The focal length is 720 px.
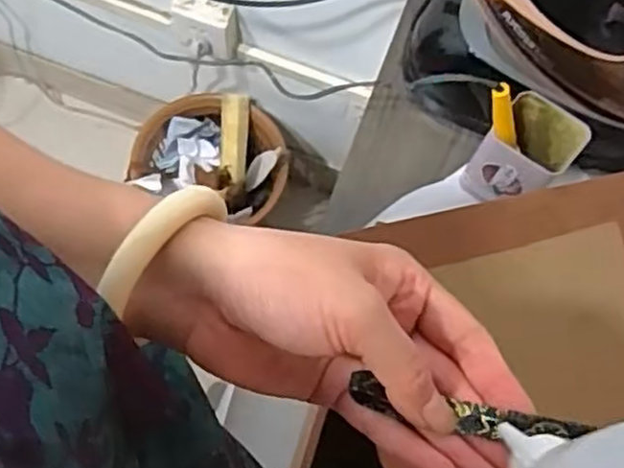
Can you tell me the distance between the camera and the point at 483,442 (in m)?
0.282

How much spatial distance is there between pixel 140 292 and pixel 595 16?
1.719ft

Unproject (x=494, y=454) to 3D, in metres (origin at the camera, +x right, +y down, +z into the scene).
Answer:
(0.071, 0.087, 0.280)

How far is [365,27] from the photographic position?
100.7cm

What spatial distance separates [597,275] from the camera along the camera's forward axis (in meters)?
0.510

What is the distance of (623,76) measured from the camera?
2.274ft

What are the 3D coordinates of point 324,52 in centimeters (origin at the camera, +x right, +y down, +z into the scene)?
(1.5, -25.9, 108.9)

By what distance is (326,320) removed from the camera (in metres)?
0.260

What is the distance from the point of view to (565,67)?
0.699 meters

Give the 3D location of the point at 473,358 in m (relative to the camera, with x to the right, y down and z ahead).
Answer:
(0.065, 0.052, 0.294)

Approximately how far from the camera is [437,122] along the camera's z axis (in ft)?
2.566

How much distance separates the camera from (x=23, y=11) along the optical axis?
130.3cm

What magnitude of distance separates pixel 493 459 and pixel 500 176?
0.432m

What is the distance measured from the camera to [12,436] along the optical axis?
0.203 meters
